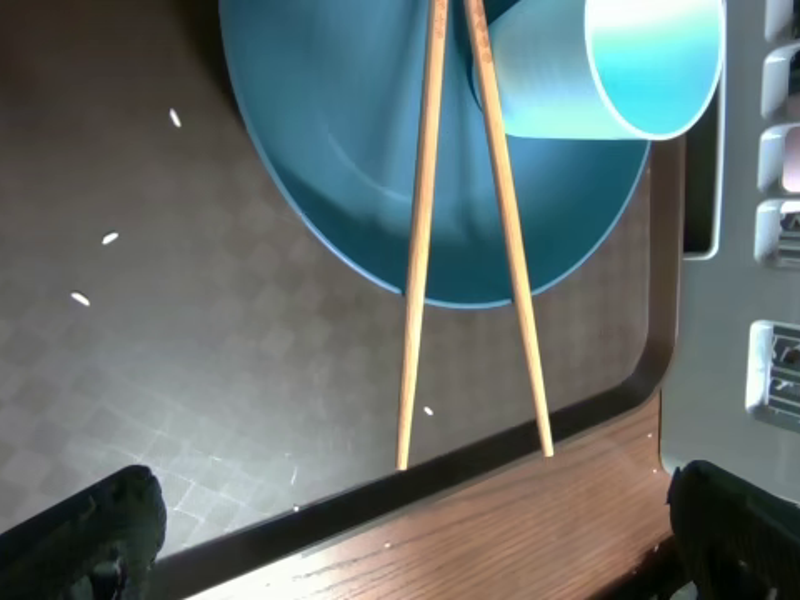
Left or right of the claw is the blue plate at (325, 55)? That's left.
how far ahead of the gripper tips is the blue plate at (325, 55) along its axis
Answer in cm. Something like 17.4 centimeters.
